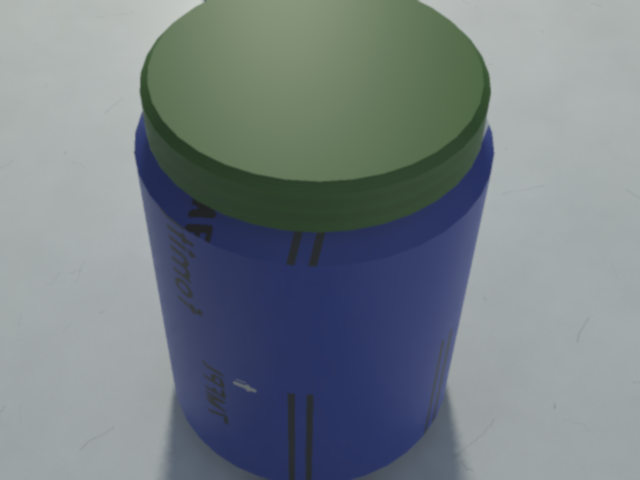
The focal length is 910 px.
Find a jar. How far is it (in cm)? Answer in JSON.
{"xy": [312, 223], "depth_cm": 19.1}
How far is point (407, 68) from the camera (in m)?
0.211
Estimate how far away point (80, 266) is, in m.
0.330
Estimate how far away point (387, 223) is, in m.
0.198
